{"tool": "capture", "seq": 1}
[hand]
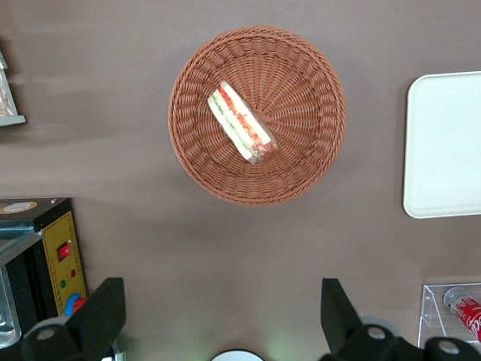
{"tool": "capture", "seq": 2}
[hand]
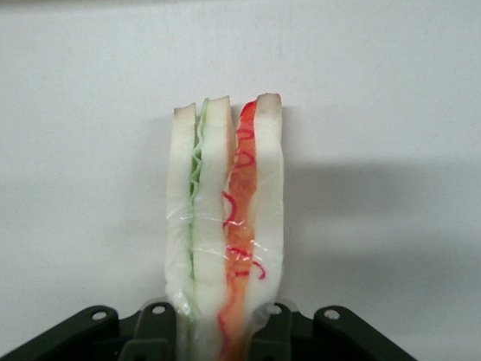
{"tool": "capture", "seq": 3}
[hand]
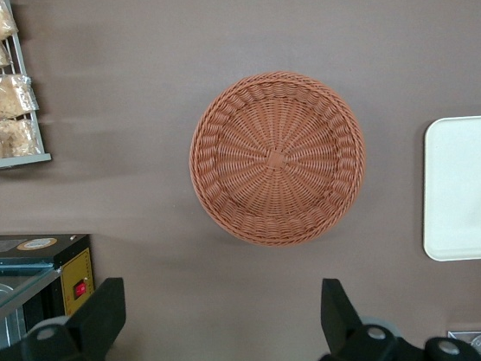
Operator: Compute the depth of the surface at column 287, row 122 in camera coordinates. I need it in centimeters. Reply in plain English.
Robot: The camera is 59 cm from the surface at column 287, row 122.
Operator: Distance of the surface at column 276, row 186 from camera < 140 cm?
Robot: Yes.
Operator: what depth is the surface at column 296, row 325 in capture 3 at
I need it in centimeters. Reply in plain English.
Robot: It's roughly 66 cm from the lens.
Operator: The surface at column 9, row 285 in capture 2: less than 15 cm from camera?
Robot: No.
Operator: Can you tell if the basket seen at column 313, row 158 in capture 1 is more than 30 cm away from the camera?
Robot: Yes.
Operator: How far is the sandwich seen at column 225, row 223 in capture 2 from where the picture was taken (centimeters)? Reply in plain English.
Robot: That's 12 cm.
